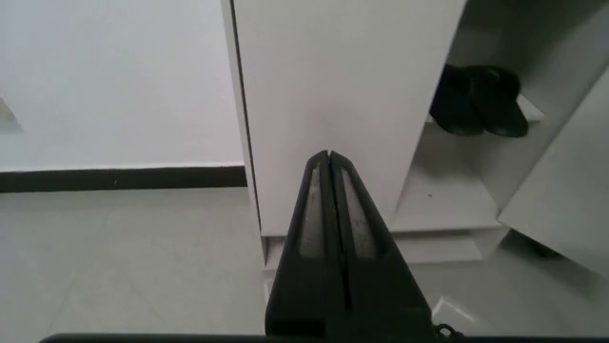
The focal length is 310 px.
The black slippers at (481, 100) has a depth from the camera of 48.6 cm.
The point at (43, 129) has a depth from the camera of 67.1 cm.
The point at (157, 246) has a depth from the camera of 68.5 cm.
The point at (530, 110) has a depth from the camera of 50.0 cm.
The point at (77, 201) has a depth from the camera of 76.5 cm.
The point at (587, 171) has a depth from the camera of 44.3 cm.
